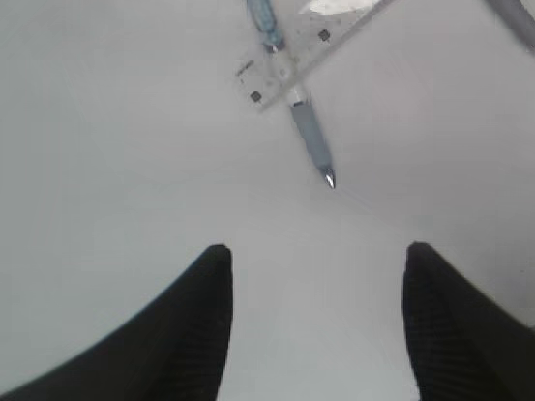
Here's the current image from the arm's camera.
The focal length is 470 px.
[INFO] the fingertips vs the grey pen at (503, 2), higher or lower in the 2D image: Lower.
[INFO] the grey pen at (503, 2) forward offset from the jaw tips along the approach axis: 6.5 in.
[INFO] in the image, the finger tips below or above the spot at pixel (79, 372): Above.
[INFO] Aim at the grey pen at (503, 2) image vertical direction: Up.
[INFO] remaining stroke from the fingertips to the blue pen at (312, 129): 6.2 in.
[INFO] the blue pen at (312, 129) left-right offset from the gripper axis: 0.1 in to the left.
